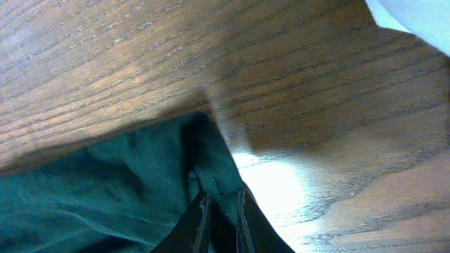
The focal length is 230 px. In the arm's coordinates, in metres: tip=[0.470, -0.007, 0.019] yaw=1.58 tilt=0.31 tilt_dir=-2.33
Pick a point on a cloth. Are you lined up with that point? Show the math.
Cloth: at (102, 201)
Going straight down, the gripper lands at: (234, 179)
Offset right in the image ≈ -0.084 m
Offset up in the image ≈ -0.024 m
Image right, in the arm's axes = (cos(yaw), sin(yaw)) = (cos(1.58), sin(1.58)) = (-0.009, 1.000)
Image up, in the arm's axes = (-sin(yaw), cos(yaw)) = (-1.000, -0.009)
Move = offset right × image right + offset up × image up = -0.084 × (-0.009, 1.000) + (-0.024) × (-1.000, -0.009) = (0.025, -0.084) m
New position = tip + move = (0.470, -0.007) + (0.025, -0.084) = (0.495, -0.091) m
Distance to move = √(0.025² + (-0.084)²) = 0.088 m
Lined up (within 0.02 m)? 0.088 ≥ 0.02, so no
